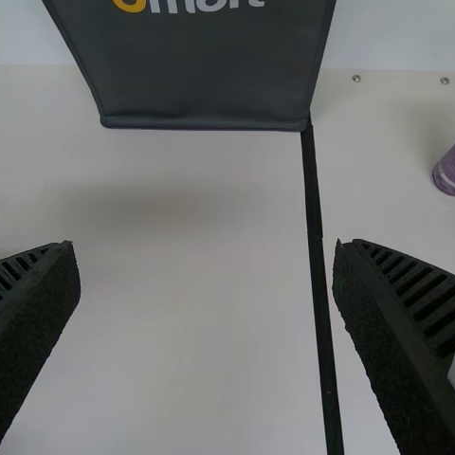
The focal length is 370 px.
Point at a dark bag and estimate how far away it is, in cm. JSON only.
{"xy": [166, 63], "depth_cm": 44.2}
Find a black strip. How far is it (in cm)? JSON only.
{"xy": [309, 154], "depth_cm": 52.6}
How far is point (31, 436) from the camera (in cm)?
37.7
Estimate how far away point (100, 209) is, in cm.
48.5
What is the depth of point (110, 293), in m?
0.440
